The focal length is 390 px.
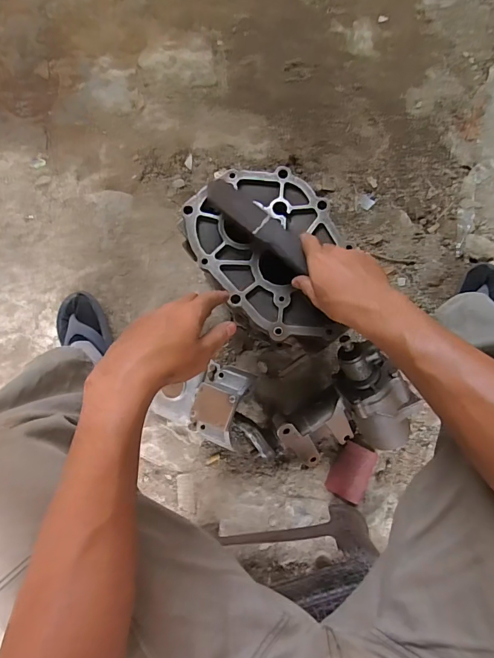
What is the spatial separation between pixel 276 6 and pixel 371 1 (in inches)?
7.66

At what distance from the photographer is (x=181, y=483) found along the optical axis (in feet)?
2.414

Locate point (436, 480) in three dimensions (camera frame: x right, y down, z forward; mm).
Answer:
(186, 148, 378)

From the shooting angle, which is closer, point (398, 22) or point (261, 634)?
point (261, 634)

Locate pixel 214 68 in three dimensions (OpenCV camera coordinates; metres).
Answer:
(-0.065, -0.524, 0.776)

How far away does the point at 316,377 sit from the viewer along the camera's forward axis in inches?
28.60

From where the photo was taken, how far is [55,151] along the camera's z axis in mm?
774

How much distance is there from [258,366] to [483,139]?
0.625 m

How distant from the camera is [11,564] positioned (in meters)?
0.269

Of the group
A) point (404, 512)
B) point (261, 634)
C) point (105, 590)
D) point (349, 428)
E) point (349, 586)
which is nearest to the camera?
point (105, 590)

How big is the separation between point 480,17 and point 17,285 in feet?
3.456

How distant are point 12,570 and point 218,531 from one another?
507 millimetres

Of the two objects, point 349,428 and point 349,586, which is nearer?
point 349,586

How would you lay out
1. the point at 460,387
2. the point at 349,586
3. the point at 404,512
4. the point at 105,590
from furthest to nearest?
the point at 349,586, the point at 404,512, the point at 460,387, the point at 105,590

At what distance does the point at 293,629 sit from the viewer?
37.4 centimetres

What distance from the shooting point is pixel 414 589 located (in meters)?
0.355

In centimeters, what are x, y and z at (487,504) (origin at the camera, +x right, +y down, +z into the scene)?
(19.6, 14.4, 31.5)

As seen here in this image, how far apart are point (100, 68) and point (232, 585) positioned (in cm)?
91.1

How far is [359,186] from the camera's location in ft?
2.560

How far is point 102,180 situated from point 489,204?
76.3 centimetres

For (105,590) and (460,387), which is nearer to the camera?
(105,590)

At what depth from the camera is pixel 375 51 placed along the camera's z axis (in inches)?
30.65

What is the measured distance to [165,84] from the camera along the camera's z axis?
0.776m
